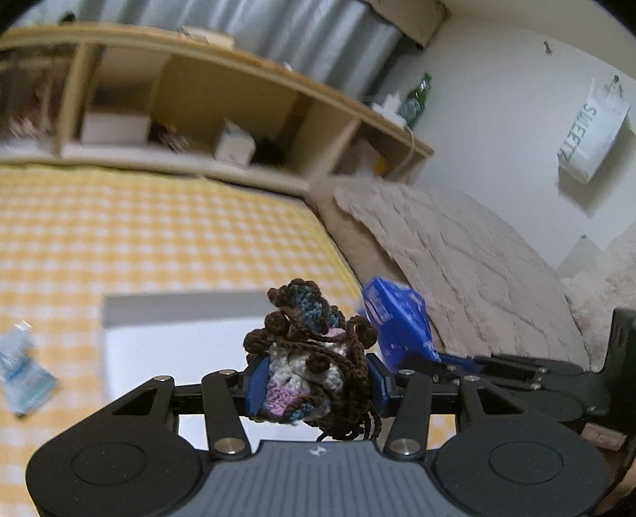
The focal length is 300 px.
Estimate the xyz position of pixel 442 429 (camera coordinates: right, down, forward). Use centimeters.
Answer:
(19.5, 21.8, 39.6)

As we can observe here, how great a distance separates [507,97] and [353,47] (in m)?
0.554

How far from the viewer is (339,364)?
125 millimetres

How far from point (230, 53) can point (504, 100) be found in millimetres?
815

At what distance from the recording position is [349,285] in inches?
23.89

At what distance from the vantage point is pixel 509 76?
2.049ft

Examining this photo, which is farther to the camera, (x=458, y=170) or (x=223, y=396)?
(x=458, y=170)

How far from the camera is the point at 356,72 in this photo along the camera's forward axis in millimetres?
866

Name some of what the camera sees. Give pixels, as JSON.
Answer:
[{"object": "small pale blue packet", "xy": [22, 368]}]

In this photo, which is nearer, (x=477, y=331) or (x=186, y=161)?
(x=477, y=331)

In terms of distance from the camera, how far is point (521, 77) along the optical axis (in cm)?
59.3

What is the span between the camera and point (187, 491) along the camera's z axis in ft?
0.140

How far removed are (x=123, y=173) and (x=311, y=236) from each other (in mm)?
448

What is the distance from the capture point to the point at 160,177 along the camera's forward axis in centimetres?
54.1

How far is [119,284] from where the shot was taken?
0.341 metres

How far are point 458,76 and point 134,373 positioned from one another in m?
1.221

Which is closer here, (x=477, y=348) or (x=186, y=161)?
(x=477, y=348)

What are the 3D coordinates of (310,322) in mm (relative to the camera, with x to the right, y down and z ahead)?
(-3, 15, 132)
